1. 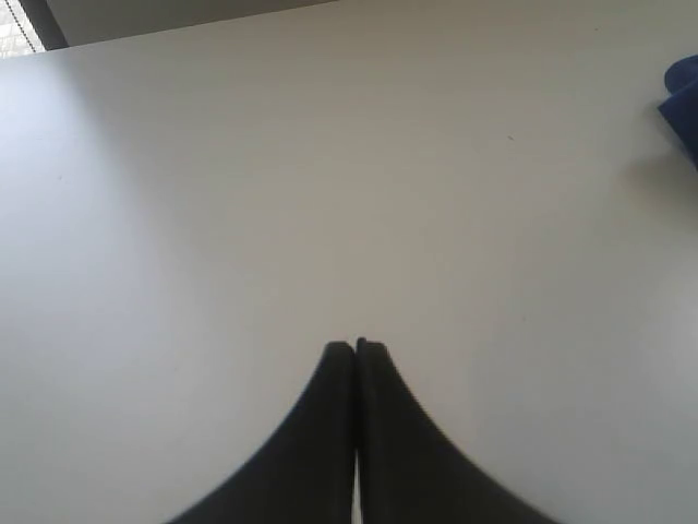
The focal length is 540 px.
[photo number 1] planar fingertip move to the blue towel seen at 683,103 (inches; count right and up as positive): +8, +1
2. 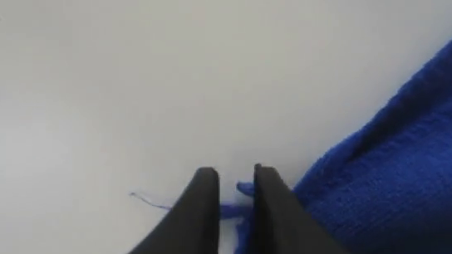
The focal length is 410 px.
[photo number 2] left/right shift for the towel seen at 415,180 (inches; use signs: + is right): +2
